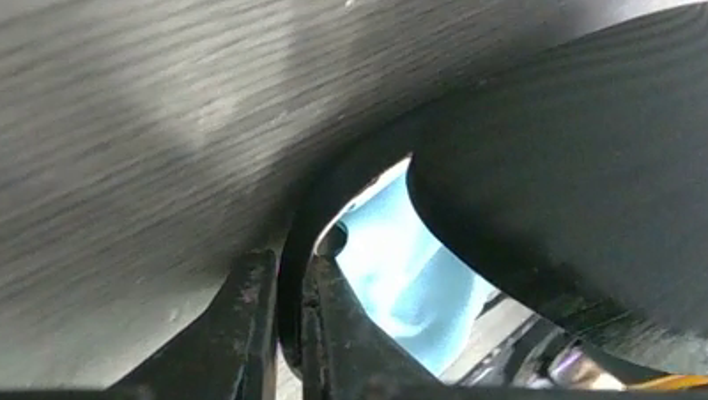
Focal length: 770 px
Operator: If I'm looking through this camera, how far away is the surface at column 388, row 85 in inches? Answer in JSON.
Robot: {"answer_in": 5.8}
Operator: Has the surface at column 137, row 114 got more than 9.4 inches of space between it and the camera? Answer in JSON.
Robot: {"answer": false}
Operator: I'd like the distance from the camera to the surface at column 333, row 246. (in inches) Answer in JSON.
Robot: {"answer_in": 5.5}
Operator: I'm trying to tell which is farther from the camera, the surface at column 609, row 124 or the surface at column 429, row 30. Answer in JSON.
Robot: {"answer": "surface at column 429, row 30"}
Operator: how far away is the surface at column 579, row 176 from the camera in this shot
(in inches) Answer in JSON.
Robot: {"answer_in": 4.5}
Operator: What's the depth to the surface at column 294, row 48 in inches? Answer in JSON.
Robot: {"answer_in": 4.6}
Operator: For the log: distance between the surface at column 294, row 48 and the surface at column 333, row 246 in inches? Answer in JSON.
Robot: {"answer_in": 1.6}
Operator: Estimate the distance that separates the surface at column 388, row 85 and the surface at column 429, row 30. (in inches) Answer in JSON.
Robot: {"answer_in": 0.5}
